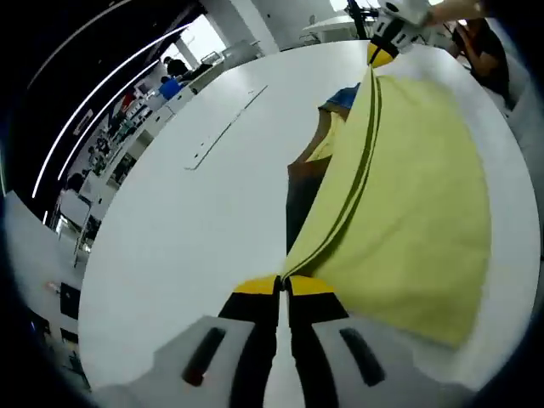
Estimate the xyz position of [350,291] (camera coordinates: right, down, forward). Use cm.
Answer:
(5.1, 6.8, 11.1)

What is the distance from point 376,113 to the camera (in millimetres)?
190

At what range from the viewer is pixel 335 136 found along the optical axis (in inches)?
7.85

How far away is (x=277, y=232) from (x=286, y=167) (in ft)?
0.27

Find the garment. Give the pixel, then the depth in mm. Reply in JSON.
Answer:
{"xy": [416, 229], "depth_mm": 110}

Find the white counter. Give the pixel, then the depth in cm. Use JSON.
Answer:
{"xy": [187, 238], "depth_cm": 21.3}

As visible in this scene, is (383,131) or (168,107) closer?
(383,131)

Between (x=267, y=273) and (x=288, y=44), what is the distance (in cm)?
504.4

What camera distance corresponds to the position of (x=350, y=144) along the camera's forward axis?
0.17 meters

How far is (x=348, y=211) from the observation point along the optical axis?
0.14 metres

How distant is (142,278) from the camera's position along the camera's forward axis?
0.686 feet

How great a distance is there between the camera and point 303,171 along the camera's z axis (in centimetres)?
18.9

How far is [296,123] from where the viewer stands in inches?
9.92

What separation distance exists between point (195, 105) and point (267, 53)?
376.0 centimetres

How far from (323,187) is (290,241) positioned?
2.27 inches

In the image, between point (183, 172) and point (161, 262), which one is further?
point (183, 172)

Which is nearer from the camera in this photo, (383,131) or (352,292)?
(352,292)

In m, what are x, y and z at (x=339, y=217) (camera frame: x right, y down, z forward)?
(0.048, 0.014, 0.138)

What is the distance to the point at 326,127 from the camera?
0.711 ft
